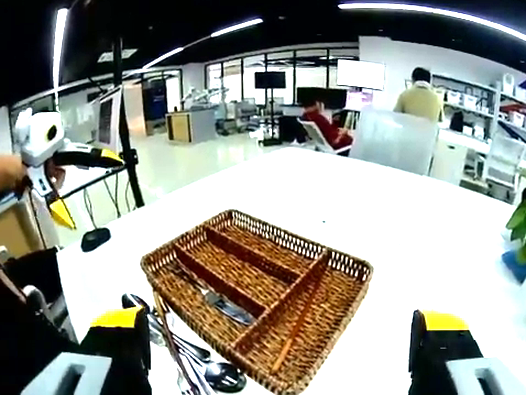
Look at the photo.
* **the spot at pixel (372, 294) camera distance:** 14 inches
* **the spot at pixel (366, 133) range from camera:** 44 inches
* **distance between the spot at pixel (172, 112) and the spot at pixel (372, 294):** 229 inches
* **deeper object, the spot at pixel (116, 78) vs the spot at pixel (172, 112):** the spot at pixel (172, 112)
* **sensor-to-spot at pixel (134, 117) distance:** 225 inches
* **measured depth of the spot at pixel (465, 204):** 24 inches
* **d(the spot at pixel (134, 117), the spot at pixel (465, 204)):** 282 inches
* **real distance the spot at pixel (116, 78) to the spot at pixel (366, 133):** 46 inches
